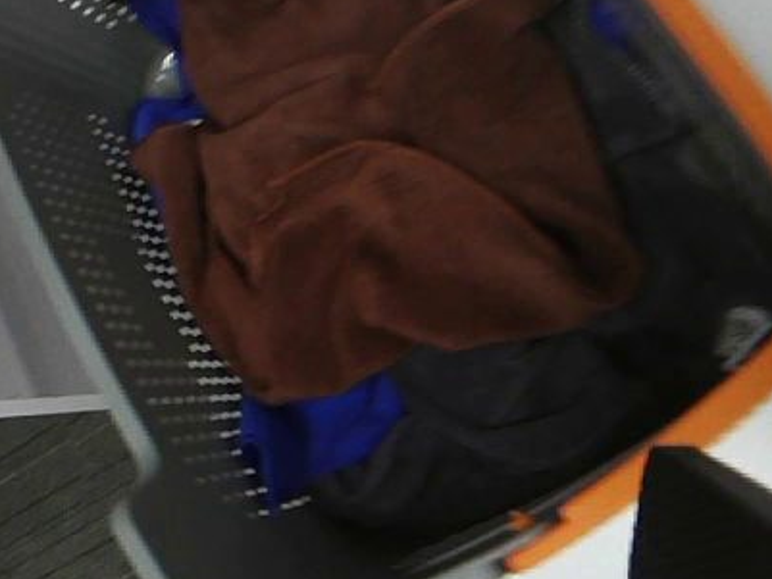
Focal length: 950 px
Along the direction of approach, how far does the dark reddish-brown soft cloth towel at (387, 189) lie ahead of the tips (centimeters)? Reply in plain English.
Along the gripper's pointing direction, the dark reddish-brown soft cloth towel lies ahead of the fingertips by 31.4 cm.
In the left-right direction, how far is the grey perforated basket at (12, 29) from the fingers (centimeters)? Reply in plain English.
The horizontal offset in the image from the tool tip to the grey perforated basket is 12.2 cm to the left.
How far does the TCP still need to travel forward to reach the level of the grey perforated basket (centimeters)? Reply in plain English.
Projected onto the approach axis, the distance from the fingertips to the grey perforated basket comes to 41.9 cm.
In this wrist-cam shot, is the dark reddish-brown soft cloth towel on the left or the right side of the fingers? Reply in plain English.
In this image, the dark reddish-brown soft cloth towel sits on the gripper's right.
